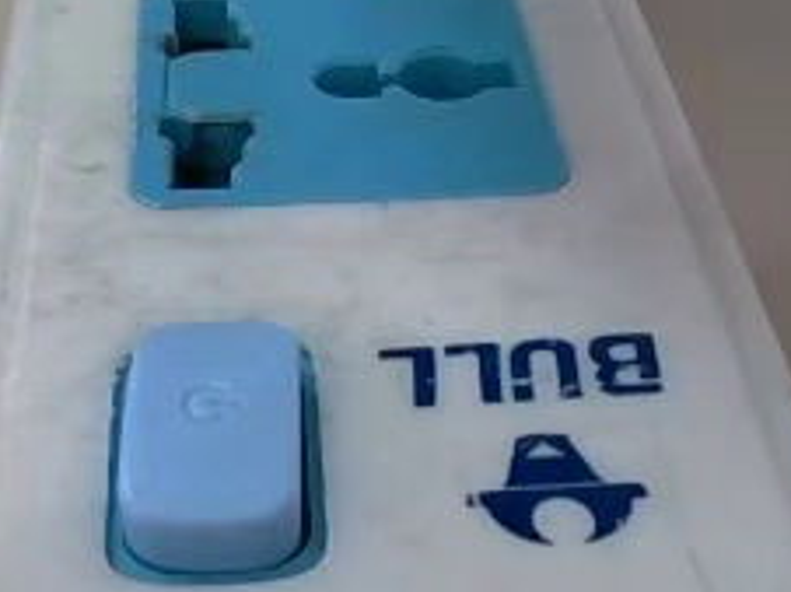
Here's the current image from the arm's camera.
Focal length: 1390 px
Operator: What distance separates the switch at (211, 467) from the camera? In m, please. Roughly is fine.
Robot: That's 0.08 meters.
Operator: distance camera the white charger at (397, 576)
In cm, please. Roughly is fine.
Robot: Somewhere near 7 centimeters.
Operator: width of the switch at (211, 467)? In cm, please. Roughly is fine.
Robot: 1 centimeter wide.
